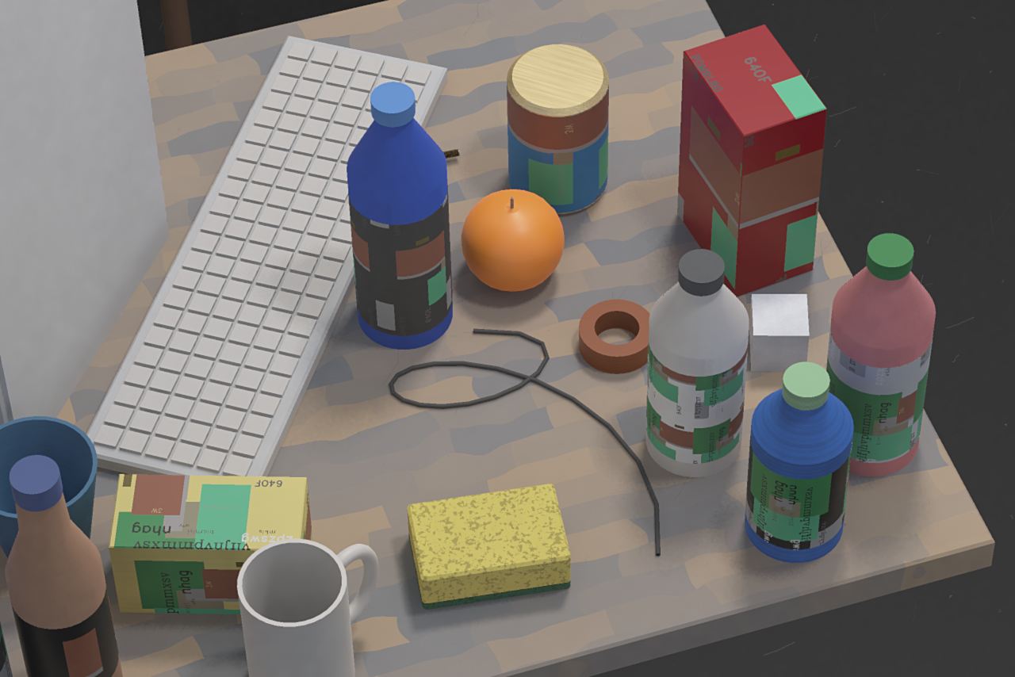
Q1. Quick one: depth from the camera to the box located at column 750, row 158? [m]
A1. The camera sees the box located at column 750, row 158 at a depth of 2.19 m.

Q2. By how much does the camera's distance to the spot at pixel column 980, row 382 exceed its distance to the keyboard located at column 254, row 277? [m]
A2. Taking the keyboard located at column 254, row 277 as the reference, the spot at pixel column 980, row 382 is farther away by 1.10 m.

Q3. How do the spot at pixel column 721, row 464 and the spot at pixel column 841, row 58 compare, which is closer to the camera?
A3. Between the spot at pixel column 841, row 58 and the spot at pixel column 721, row 464, the nearer to the camera turns out to be the spot at pixel column 721, row 464.

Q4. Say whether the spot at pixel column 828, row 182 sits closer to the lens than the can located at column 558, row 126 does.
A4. no

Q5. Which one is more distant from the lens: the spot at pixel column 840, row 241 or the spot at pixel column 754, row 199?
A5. In this photo, of the spot at pixel column 840, row 241 and the spot at pixel column 754, row 199, the more distant one is the spot at pixel column 840, row 241.

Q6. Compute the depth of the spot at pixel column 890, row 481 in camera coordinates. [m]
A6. Seen from the camera, the spot at pixel column 890, row 481 lies at a depth of 2.19 m.

